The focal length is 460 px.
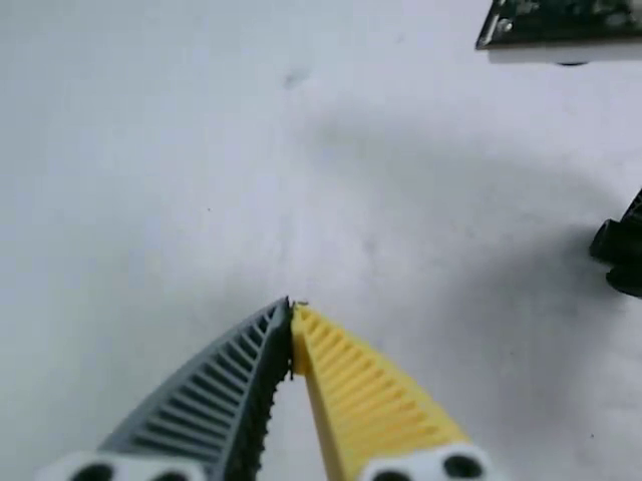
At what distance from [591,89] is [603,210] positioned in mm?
73

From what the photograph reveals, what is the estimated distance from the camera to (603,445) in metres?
0.162

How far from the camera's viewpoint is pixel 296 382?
178mm

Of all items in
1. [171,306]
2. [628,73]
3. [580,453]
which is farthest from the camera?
[628,73]

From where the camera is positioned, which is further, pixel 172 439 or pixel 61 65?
pixel 61 65

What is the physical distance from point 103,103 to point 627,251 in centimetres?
26.1

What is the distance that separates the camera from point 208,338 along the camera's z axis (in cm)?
19.0

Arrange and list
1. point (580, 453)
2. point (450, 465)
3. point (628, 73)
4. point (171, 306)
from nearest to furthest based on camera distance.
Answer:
point (450, 465) → point (580, 453) → point (171, 306) → point (628, 73)

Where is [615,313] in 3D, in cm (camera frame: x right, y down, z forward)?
(12.1, 3.1, 18.3)

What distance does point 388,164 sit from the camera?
0.222 m

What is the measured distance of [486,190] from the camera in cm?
21.2

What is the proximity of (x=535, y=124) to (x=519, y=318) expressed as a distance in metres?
0.102

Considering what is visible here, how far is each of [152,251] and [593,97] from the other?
231mm

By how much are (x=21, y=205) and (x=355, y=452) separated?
0.217 metres

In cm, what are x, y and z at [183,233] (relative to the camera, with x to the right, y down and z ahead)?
(-6.0, -0.1, 21.3)

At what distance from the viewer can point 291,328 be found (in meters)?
0.121

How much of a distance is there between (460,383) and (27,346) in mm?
180

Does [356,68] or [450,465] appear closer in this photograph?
[450,465]

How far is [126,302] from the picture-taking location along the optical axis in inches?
7.88

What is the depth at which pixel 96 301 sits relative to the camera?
0.202 m

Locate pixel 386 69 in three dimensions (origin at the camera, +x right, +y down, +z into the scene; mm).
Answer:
(41, -91, 250)

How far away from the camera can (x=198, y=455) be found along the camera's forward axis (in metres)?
0.076

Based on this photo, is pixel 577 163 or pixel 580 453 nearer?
pixel 580 453
